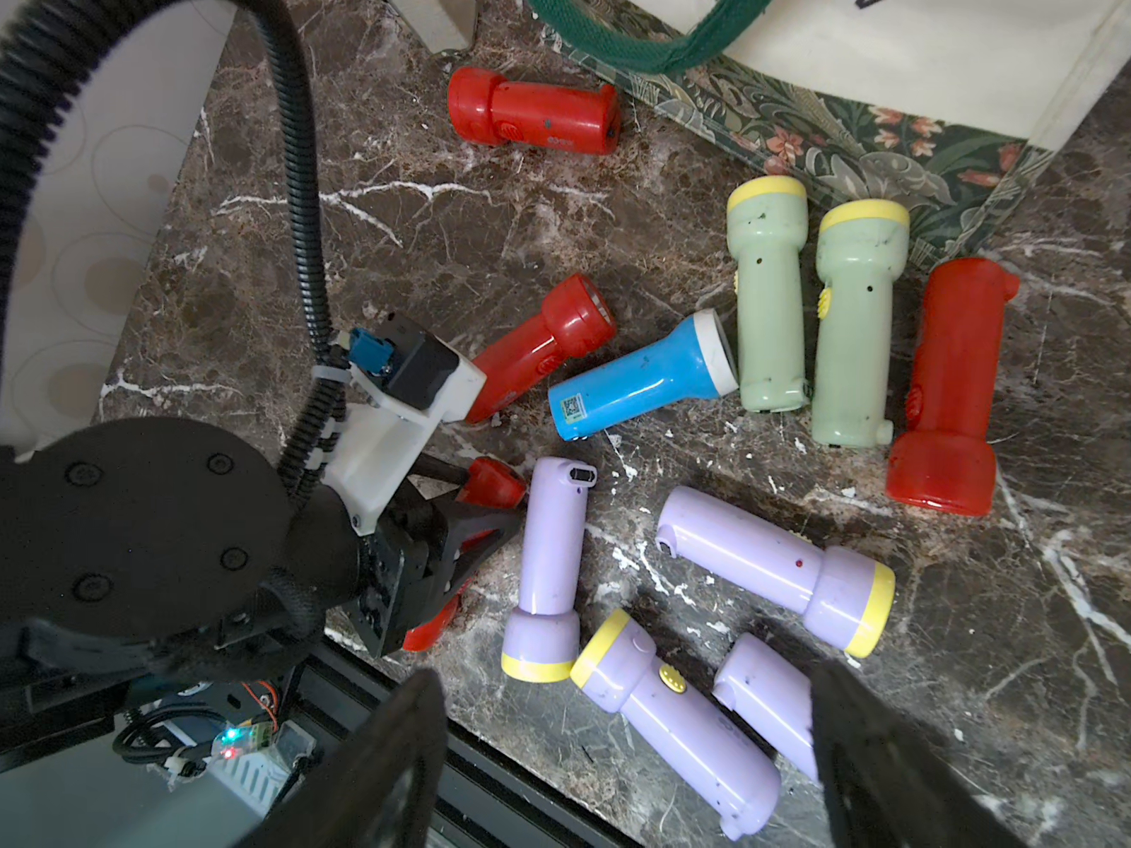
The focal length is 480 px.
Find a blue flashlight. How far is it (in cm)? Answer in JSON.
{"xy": [683, 366], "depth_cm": 26.7}
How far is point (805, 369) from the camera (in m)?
0.289
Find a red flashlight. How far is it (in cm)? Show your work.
Pixel: (943, 463)
Edge pixels: (937, 508), (970, 258)
Size in the image = sqrt((970 - 937)^2 + (508 - 258)^2) = 252 px
True size: about 12.0 cm
Depth = focal length * true size / size in the image = 480 * 12.0 / 252 = 22.9 cm
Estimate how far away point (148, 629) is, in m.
0.119
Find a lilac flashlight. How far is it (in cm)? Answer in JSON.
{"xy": [637, 687], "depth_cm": 25.7}
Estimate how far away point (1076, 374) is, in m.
0.251
